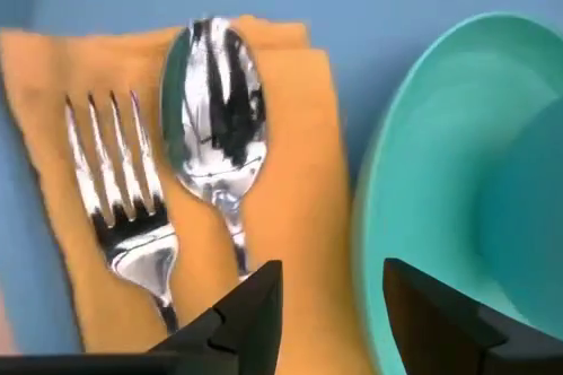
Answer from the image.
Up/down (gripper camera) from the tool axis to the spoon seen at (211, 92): Up.
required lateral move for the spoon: Left.
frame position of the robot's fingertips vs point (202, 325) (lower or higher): Higher.
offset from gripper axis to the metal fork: Left by 6.3 cm and up by 0.4 cm.
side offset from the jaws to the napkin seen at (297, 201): Left by 1.0 cm.
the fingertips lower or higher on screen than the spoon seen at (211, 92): Lower.
